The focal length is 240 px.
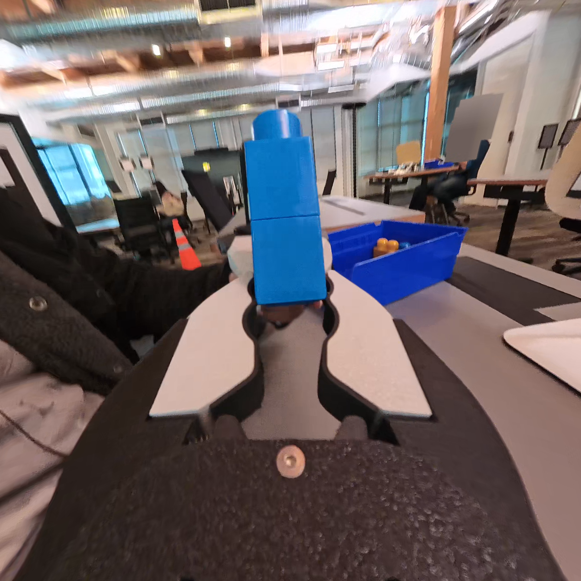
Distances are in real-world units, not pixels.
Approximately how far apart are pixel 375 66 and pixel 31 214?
6471 millimetres

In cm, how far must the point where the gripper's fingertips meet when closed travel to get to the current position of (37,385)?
30.0

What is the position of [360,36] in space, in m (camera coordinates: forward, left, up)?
(4.240, -1.213, 4.419)

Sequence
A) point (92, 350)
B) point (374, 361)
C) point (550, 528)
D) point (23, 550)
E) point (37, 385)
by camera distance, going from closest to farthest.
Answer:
1. point (374, 361)
2. point (550, 528)
3. point (23, 550)
4. point (37, 385)
5. point (92, 350)

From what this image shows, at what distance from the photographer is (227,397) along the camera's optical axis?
0.066 m

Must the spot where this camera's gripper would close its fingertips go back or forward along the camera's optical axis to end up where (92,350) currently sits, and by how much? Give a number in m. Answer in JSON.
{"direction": "forward", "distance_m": 0.141}

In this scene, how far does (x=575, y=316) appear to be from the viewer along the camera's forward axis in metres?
0.352

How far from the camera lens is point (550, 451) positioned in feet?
0.658

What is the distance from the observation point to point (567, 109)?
3627mm

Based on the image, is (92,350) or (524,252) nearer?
(92,350)

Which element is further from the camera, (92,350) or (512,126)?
(512,126)

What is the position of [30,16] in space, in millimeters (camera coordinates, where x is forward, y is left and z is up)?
(2424, 2583, 2721)

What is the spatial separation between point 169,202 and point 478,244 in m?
4.185

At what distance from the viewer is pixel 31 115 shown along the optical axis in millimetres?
4169

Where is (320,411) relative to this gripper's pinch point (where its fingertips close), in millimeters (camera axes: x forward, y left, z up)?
(116, -32, -137)

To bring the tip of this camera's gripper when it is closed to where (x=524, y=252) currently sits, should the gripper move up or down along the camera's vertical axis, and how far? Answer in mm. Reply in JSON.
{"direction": "up", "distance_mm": 365}

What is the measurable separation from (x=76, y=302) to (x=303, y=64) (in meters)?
5.886

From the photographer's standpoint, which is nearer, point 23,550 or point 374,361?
point 374,361

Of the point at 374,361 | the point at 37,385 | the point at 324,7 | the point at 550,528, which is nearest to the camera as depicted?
the point at 374,361

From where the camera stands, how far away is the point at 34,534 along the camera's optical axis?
0.631 feet

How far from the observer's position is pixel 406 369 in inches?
2.90

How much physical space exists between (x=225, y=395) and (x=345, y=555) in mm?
40

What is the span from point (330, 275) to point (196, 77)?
569.2cm

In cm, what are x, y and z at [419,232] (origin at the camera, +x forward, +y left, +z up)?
(55.1, -29.3, 13.1)

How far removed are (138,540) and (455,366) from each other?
343mm

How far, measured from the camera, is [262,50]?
13.001 feet

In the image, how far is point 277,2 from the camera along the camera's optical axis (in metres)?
2.556
